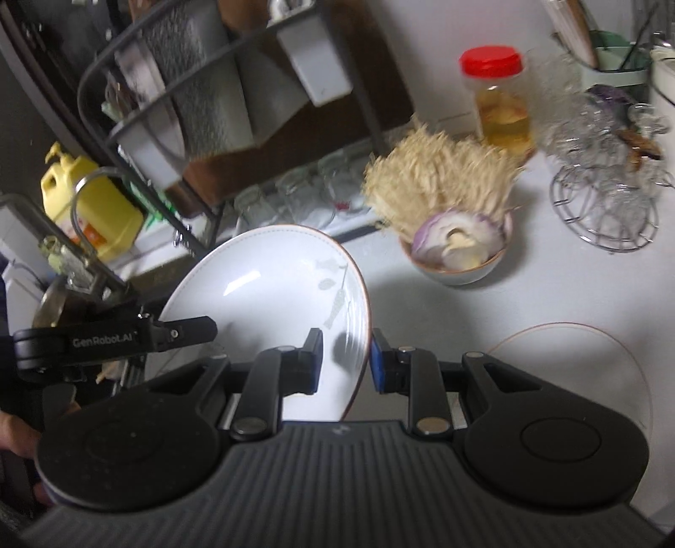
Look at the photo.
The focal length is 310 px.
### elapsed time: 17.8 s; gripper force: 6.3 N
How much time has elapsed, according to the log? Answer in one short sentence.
The elapsed time is 17.8 s.

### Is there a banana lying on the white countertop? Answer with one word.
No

### Let me know the depth of the bowl at (458, 269). Roughly is fine. Don't use digits.
twenty-eight centimetres

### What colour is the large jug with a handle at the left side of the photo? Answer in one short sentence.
The jug is yellow.

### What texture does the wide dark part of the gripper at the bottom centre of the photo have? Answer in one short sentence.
It has a ribbed texture with parallel ridges.

